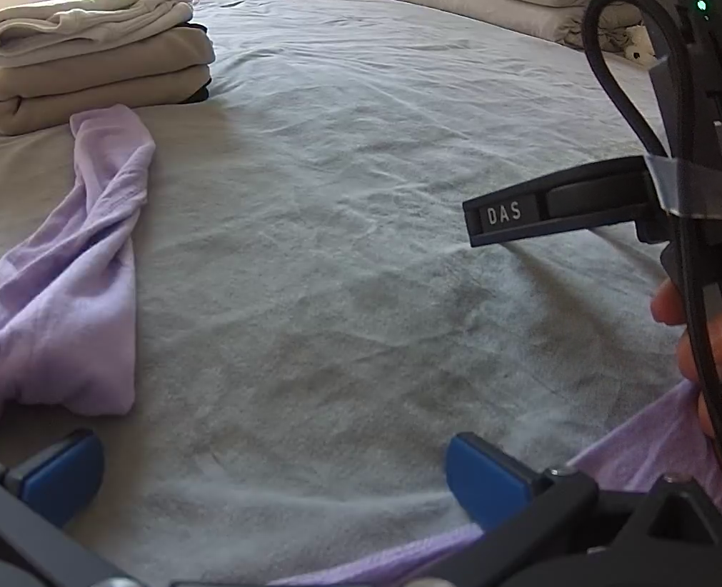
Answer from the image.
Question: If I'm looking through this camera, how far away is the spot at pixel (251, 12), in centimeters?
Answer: About 91.6 centimeters.

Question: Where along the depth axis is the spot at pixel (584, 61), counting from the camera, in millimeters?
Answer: Somewhere near 906 millimeters.

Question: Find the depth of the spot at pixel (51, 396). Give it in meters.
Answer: It's about 0.136 meters away.

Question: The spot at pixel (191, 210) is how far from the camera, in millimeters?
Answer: The camera is 249 millimeters from the spot at pixel (191, 210).

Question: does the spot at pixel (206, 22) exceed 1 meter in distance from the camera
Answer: No.

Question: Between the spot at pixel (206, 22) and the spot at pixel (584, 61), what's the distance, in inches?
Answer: I'd say 27.6 inches.

